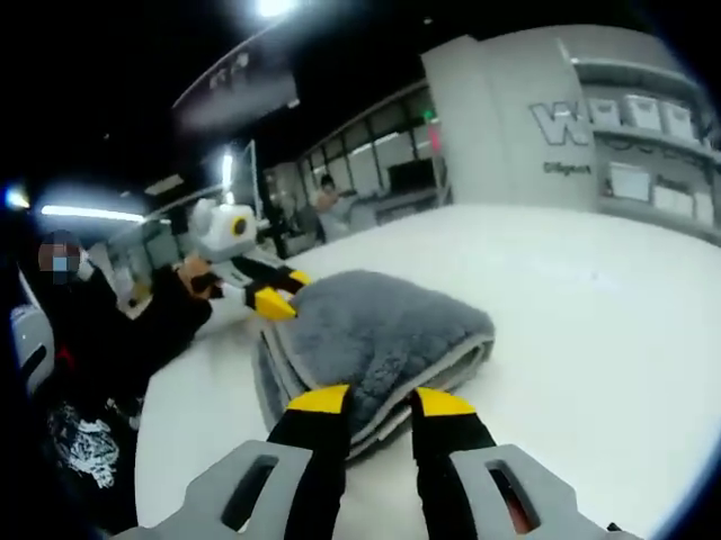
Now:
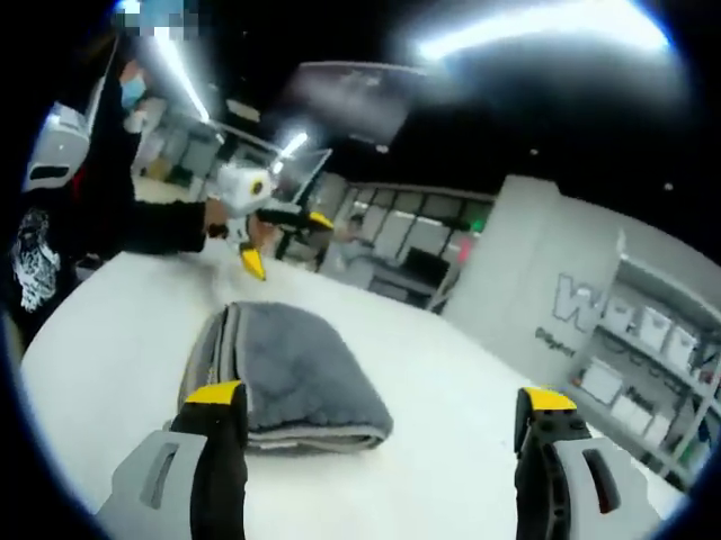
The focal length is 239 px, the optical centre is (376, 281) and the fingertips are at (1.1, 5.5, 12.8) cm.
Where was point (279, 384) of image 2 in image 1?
[353, 360]
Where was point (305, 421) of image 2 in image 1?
[403, 378]
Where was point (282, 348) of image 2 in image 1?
[333, 321]
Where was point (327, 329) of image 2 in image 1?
[365, 275]
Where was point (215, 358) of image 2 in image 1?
[279, 384]
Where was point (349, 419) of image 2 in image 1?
[447, 341]
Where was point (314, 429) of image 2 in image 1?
[416, 378]
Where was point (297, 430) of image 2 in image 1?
[399, 391]
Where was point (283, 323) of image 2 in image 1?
[321, 299]
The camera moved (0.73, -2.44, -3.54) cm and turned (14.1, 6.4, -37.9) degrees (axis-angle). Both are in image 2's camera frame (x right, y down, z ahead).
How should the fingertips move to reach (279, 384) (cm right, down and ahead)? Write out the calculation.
Same point in image 1: (353, 360)
Lens distortion: too large to triangulate
Depth by eye ≈ 16.7 cm
Right of the camera ≈ -7.7 cm
Down from the camera ≈ 8.2 cm
From the fingertips = (right, down, depth) - fingertips = (-7.7, 8.2, 16.7) - (1.1, 5.5, 12.8) = (-8.8, 2.7, 3.9) cm
Between the fingers? no
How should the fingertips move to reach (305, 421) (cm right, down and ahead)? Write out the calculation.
Same point in image 1: (403, 378)
Lens distortion: too large to triangulate
Depth by eye ≈ 14.6 cm
Right of the camera ≈ -5.1 cm
Down from the camera ≈ 10.1 cm
From the fingertips = (right, down, depth) - fingertips = (-5.1, 10.1, 14.6) - (1.1, 5.5, 12.8) = (-6.2, 4.6, 1.8) cm
Between the fingers? no
